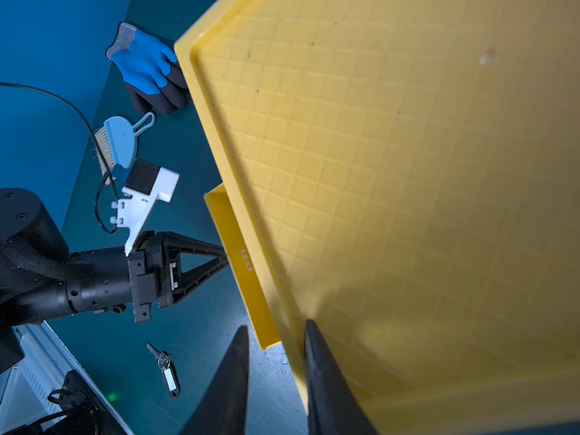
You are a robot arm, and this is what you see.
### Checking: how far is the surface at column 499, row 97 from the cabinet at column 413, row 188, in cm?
3.6 centimeters

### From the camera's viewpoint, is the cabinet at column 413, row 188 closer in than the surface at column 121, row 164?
Yes

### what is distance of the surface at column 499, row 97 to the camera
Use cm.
8.3 centimeters

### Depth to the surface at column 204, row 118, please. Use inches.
4.6 inches

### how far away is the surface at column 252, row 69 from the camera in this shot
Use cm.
11.0 centimeters

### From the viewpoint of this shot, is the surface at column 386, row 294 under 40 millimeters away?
No

